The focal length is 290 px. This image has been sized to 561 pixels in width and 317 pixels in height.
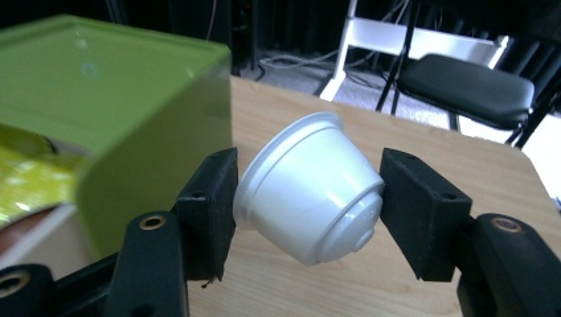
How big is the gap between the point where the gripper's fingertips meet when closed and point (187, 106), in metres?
0.083

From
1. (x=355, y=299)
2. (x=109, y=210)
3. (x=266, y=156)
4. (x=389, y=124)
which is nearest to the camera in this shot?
(x=266, y=156)

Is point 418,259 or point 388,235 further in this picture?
point 388,235

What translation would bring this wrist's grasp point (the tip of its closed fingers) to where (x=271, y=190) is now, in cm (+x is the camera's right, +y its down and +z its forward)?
(-1.1, 0.1, -3.2)

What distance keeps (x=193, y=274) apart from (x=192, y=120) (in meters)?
0.112

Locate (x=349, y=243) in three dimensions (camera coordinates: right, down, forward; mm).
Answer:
(20, 24, 81)

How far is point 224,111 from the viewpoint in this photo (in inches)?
8.35

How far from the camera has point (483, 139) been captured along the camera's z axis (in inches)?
14.49

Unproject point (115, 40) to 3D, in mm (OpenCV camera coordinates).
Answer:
(-115, -84, 200)

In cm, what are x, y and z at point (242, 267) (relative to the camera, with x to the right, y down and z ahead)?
(-2.7, 8.0, 21.1)

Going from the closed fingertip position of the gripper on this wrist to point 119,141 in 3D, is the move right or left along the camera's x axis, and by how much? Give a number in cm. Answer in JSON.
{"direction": "left", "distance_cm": 7.2}

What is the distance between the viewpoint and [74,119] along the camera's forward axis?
122 mm

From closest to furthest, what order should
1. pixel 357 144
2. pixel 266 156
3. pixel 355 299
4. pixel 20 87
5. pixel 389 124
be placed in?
pixel 266 156, pixel 20 87, pixel 355 299, pixel 357 144, pixel 389 124

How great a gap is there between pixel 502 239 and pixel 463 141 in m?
0.357

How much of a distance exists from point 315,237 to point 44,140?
0.604ft

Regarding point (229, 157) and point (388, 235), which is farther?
point (388, 235)

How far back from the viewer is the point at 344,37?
1.605 m

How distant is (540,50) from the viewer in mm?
1522

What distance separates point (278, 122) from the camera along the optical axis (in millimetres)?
359

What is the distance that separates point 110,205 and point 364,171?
100 millimetres

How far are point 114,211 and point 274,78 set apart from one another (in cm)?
172.5

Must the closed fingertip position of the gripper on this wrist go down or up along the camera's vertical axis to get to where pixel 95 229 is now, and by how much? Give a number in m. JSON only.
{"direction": "down", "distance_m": 0.019}

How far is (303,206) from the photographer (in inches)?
3.05

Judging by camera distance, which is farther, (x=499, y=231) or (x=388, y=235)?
(x=388, y=235)

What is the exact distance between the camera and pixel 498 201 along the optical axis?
0.285 meters

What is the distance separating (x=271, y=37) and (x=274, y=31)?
0.183ft

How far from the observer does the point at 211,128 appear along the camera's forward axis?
7.72 inches
